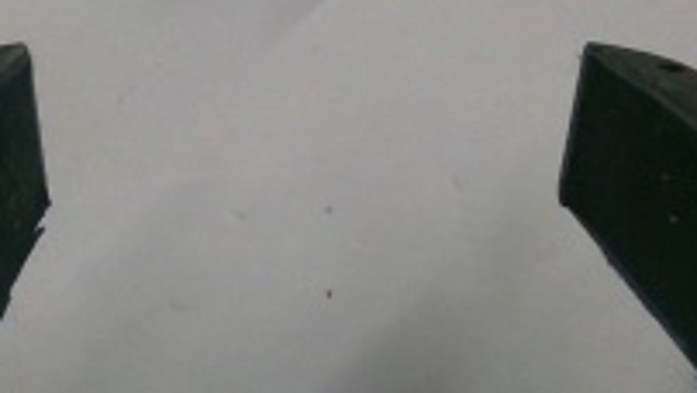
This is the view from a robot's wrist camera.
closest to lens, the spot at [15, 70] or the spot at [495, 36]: The spot at [15, 70].
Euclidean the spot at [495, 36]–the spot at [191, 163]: 7.8 centimeters.
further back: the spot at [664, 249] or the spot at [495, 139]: The spot at [495, 139].
